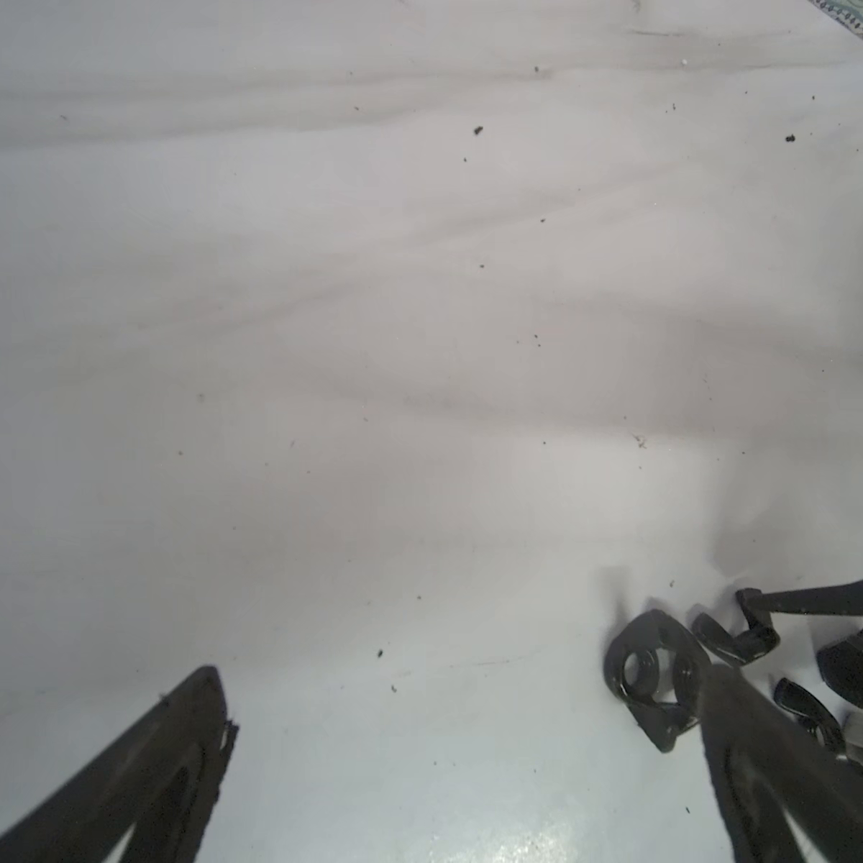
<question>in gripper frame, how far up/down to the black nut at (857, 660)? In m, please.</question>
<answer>You'd move 0.089 m down.</answer>
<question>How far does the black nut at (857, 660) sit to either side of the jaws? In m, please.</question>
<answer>It's 0.166 m right.</answer>
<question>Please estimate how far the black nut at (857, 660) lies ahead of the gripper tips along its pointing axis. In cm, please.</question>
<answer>7.7 cm.</answer>
